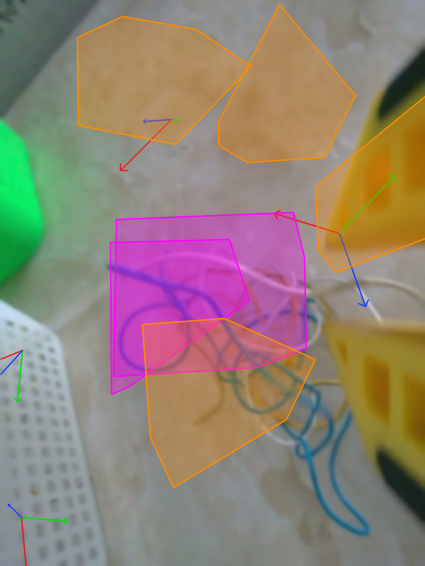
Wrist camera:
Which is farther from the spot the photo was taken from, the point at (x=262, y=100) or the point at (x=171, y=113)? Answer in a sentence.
Depth comparison of the point at (x=262, y=100) and the point at (x=171, y=113): the farther is the point at (x=171, y=113).
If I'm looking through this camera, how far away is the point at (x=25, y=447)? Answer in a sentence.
The distance between the camera and the point at (x=25, y=447) comes out to 205 millimetres.
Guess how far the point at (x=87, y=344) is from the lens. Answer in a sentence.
Judging by eye, the point at (x=87, y=344) is 294 millimetres from the camera.
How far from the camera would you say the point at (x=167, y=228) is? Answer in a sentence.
The z-distance from the camera to the point at (x=167, y=228) is 283 millimetres.
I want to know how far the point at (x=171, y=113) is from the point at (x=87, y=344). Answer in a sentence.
The segment joining the point at (x=171, y=113) and the point at (x=87, y=344) has a length of 221 millimetres.
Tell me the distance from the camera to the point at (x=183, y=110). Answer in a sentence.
The point at (x=183, y=110) appears at a camera distance of 312 millimetres.
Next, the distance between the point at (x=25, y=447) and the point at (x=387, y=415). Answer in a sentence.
Measured in 3D, the distance from the point at (x=25, y=447) to the point at (x=387, y=415) is 212 millimetres.
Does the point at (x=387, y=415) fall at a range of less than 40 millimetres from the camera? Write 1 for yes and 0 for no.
0
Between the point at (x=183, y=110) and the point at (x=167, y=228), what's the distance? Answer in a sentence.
A string stretched from the point at (x=183, y=110) to the point at (x=167, y=228) would measure 115 millimetres.
